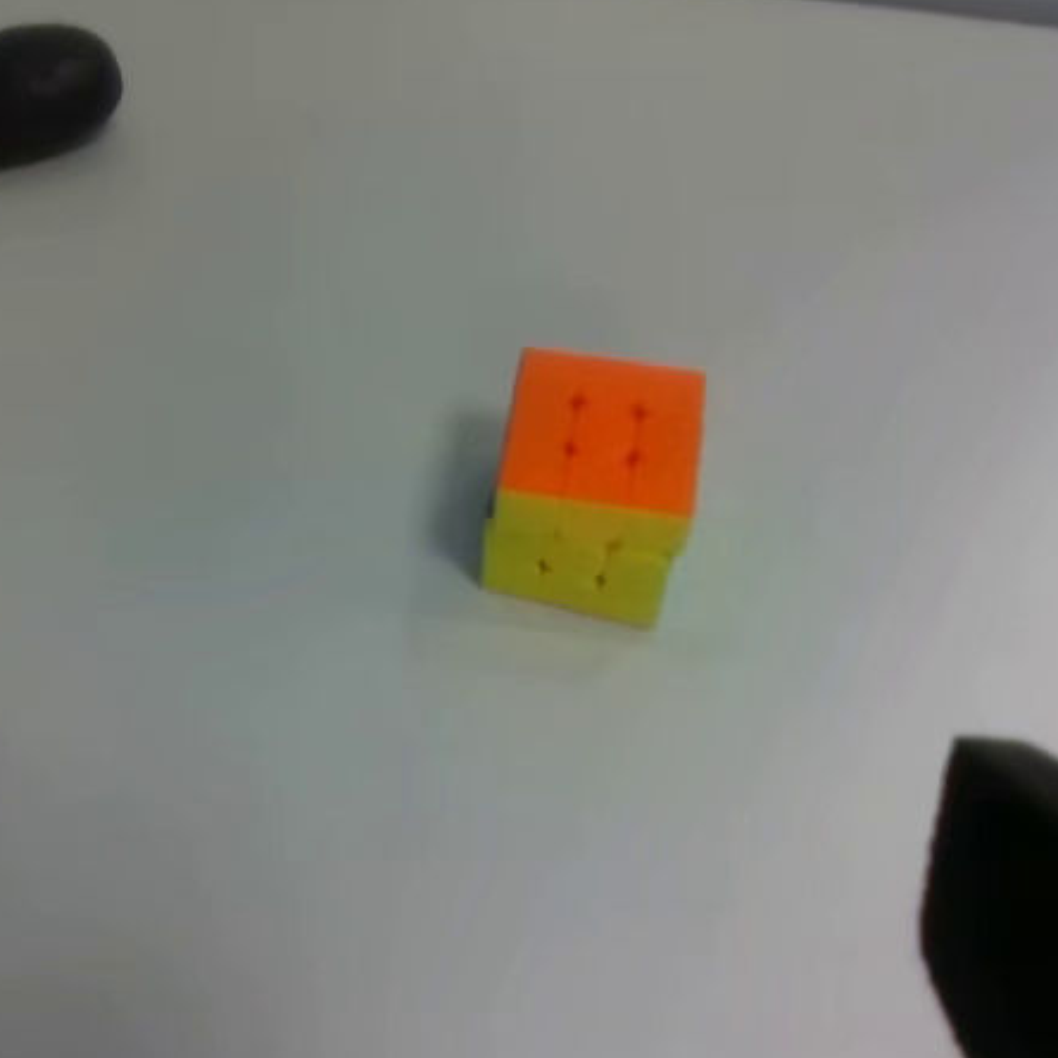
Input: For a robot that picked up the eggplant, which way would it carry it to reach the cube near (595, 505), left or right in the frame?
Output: right
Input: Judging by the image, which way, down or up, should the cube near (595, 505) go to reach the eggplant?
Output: up
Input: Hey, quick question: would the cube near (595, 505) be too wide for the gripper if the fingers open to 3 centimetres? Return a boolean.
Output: True
